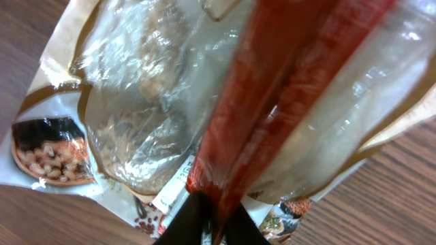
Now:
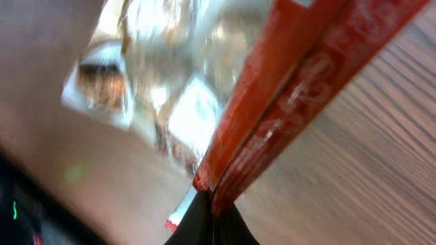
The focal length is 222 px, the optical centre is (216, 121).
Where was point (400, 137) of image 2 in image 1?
out of view
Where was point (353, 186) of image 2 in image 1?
out of view
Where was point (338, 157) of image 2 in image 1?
out of view
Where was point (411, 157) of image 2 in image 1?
out of view
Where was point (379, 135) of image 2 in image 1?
out of view
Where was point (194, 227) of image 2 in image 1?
on the gripper
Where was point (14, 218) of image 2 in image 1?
out of view
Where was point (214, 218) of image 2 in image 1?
on the gripper
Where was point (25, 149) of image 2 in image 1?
out of view
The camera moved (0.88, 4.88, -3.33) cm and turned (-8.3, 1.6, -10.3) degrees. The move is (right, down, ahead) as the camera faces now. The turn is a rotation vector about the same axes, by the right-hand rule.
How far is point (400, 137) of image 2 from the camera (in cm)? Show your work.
Match in image 1: out of view, so can't triangulate
Depth: about 13.1 cm
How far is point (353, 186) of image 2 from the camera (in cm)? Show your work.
Match in image 1: out of view, so can't triangulate
Depth: about 15.1 cm
